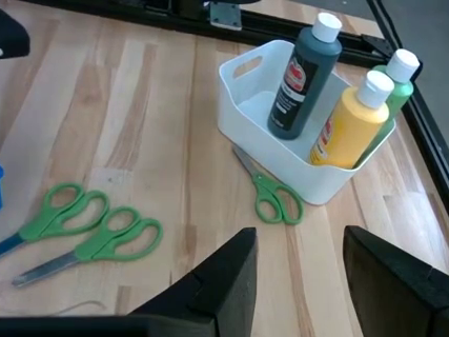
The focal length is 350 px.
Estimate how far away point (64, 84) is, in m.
0.415
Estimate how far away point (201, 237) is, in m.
0.351
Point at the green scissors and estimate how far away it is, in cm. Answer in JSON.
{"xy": [98, 248], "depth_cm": 30.9}
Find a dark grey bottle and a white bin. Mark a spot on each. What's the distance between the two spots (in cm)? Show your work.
Dark grey bottle: at (317, 51), depth ≈ 35.6 cm
White bin: at (247, 91), depth ≈ 47.0 cm
Difference across the image ≈ 8.1 cm
Depth difference = 47.0 − 35.6 = 11.4 cm
Distance = √(difference across the image² + depth difference²) = √(8.1² + 11.4²) = 14.0 cm
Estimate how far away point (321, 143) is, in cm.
35.7
